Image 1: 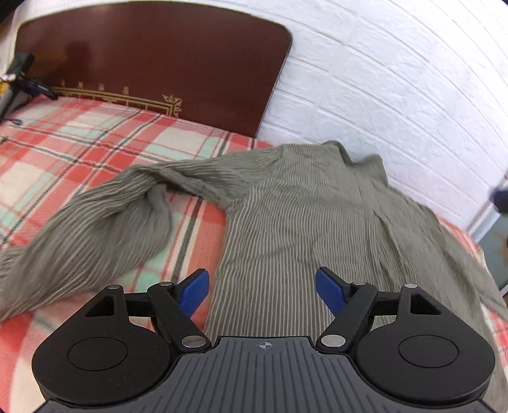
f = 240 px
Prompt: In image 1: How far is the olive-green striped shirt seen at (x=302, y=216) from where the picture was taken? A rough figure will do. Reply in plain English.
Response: 30 centimetres or so.

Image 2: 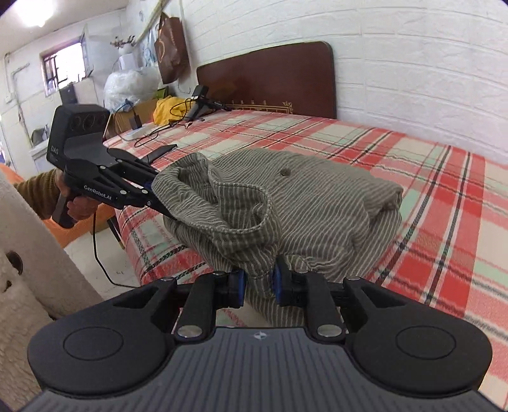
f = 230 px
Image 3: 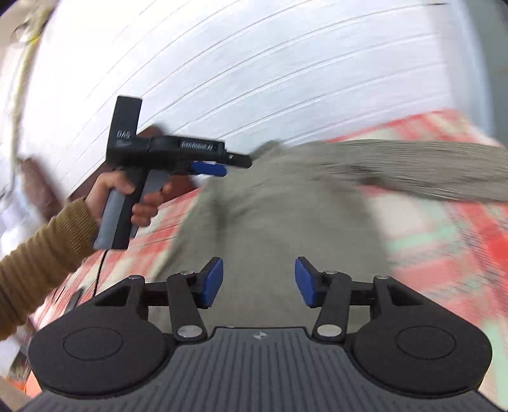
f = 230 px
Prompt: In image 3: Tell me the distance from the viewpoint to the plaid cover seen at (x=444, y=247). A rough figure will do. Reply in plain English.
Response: Roughly 19 centimetres from the viewpoint.

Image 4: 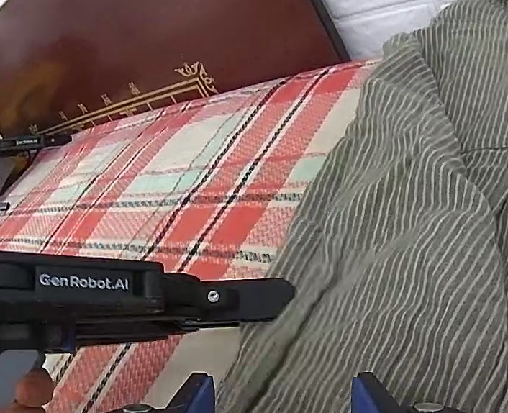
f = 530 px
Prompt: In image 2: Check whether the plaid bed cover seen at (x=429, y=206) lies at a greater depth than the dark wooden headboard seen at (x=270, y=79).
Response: No.

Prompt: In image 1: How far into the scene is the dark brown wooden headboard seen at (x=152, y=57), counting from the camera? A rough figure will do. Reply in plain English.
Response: It's roughly 37 centimetres from the lens.

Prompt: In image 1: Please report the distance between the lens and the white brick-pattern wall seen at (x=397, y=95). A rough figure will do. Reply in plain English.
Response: I'd say 41 centimetres.

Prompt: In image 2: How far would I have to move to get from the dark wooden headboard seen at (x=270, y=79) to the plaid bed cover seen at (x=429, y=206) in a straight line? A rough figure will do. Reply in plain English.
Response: Best guess: 72 centimetres.

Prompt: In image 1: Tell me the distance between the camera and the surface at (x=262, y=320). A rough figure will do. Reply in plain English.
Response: Depth: 18 centimetres.

